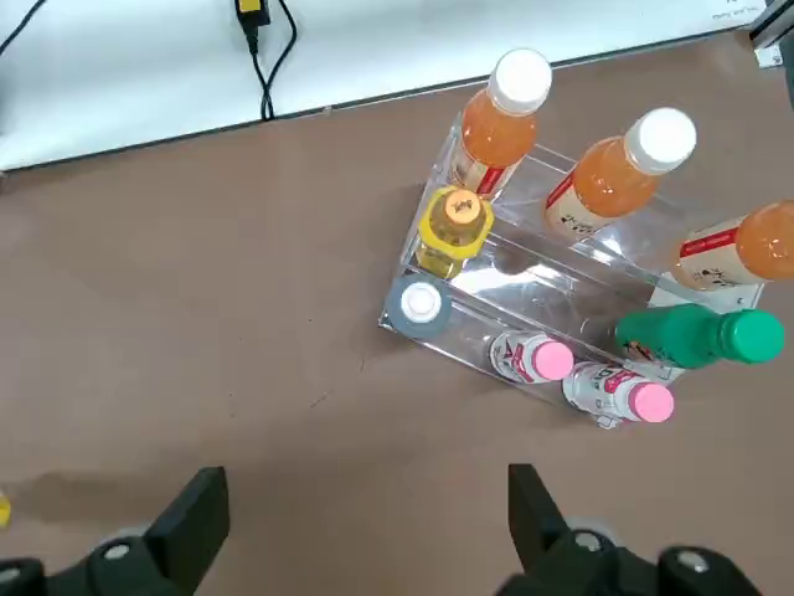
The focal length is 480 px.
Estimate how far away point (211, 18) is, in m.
0.73
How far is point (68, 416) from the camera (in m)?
0.68
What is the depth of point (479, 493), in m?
0.67
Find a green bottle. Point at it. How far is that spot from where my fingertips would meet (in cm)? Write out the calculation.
Where the fingertips would meet: at (372, 468), depth ≈ 15.6 cm
Green bottle: at (685, 335), depth ≈ 45.5 cm
Forward = object depth - fingertip depth = 45.5 - 15.6 = 29.9 cm
Right of the fingertips ≈ 28.2 cm
Down from the fingertips ≈ -2.0 cm
Straight-line distance = √(forward² + right² + down²) = √(29.9² + 28.2² + (-2.0)²) = 41.1 cm
